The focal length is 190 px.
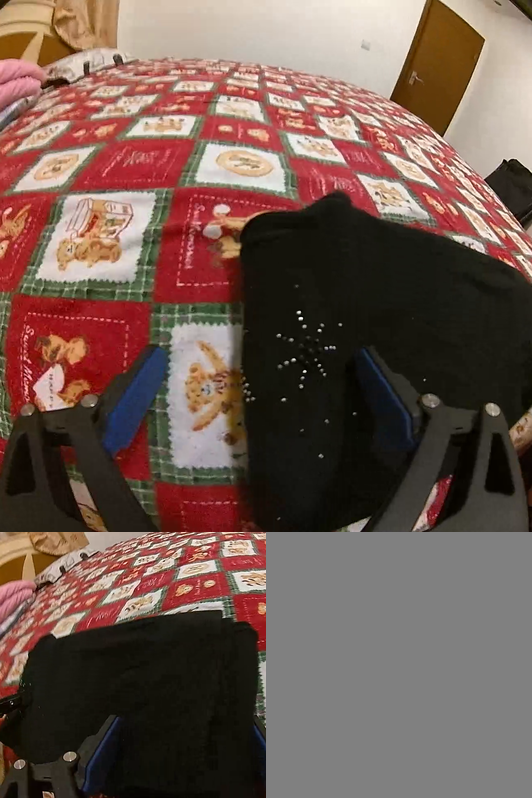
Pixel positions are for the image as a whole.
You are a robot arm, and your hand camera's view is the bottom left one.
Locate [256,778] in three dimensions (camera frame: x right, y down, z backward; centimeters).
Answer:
(5.8, 5.9, -6.9)

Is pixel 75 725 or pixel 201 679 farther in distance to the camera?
pixel 75 725

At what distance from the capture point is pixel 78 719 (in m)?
0.15

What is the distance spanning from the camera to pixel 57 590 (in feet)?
2.49

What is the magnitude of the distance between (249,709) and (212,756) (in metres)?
0.04

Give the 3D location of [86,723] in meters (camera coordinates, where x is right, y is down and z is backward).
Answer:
(-0.039, 0.046, -0.146)

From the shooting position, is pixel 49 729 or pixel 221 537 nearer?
pixel 49 729

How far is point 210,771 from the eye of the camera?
81 millimetres

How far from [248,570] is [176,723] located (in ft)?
0.88

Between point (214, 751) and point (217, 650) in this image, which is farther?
point (217, 650)

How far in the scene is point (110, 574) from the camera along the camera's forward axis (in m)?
0.55

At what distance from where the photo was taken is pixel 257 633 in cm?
12.8

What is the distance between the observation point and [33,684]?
0.22 metres

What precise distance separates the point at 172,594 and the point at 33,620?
50.5cm

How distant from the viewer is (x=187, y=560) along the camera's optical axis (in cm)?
38.2

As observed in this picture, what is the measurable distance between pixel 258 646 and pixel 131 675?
4.02 inches

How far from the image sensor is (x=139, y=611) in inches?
10.83
